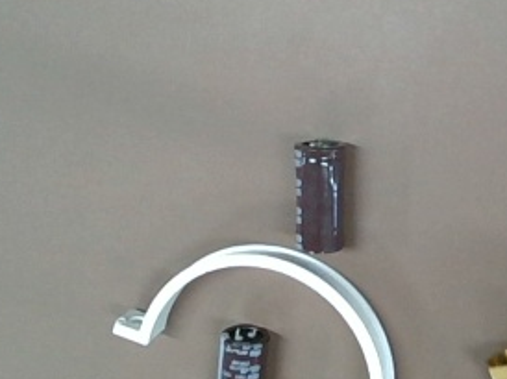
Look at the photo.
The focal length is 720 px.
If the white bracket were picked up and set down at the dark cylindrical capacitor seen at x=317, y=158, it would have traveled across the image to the right.
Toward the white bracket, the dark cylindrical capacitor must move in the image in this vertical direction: down.
